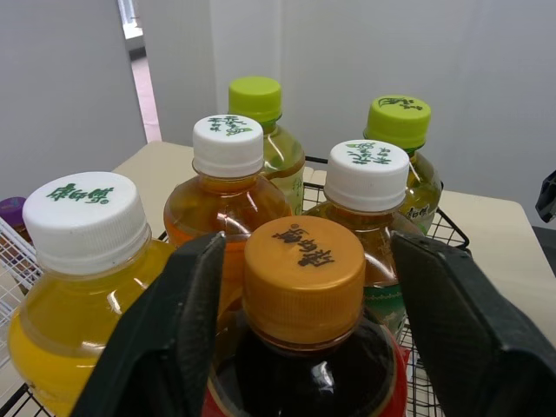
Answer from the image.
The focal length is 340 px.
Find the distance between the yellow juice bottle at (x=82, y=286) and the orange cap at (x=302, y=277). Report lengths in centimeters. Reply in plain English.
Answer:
approx 7.2 cm
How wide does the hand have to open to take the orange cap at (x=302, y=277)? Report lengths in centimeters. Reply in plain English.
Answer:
Around 2.8 cm across.
